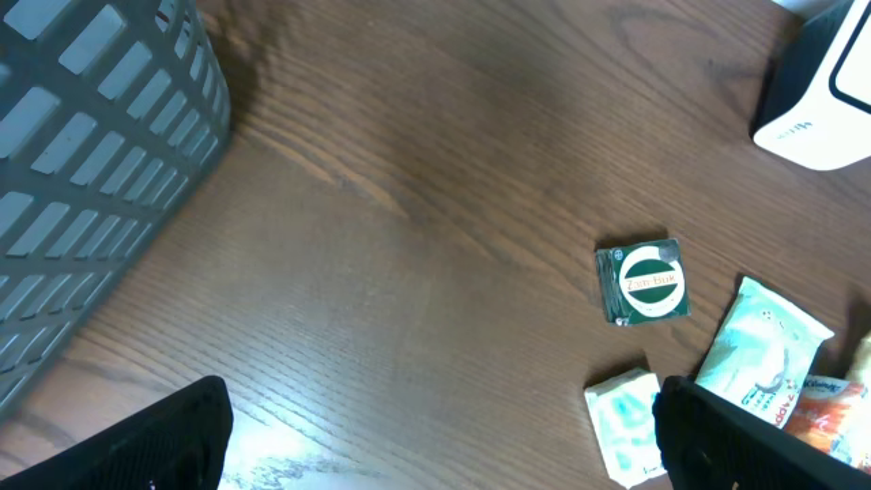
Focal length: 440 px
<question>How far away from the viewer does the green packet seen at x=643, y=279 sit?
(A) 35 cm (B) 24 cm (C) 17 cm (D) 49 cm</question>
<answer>(A)</answer>
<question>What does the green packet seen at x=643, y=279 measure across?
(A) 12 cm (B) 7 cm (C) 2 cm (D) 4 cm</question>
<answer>(B)</answer>
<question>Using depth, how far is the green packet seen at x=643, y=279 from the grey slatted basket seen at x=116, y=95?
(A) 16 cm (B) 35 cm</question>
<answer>(B)</answer>
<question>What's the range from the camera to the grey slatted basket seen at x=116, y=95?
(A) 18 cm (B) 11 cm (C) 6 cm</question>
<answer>(A)</answer>
